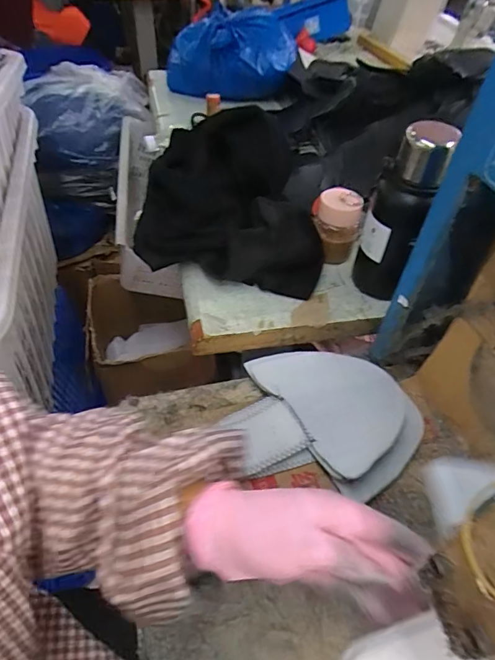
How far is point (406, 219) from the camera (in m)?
0.56
